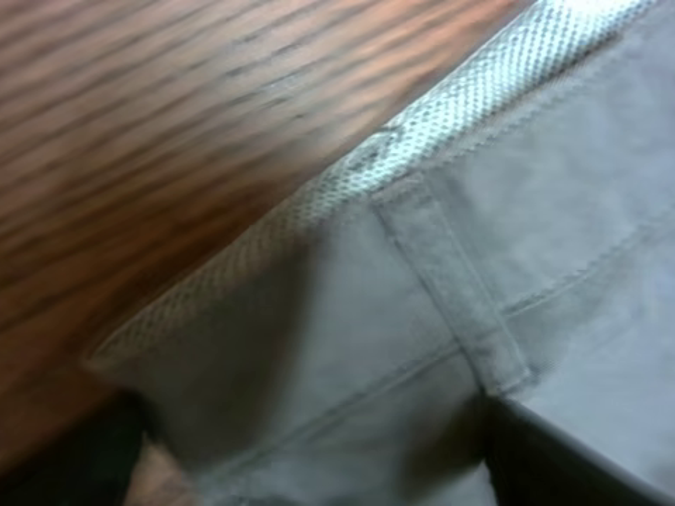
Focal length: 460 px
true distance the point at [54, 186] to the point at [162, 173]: 0.021 m
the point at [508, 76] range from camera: 0.094 m
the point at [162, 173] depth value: 0.090 m
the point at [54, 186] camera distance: 0.086 m
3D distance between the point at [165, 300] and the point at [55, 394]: 0.033 m
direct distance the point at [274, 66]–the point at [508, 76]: 0.047 m
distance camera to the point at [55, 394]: 0.092 m
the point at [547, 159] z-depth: 0.092 m
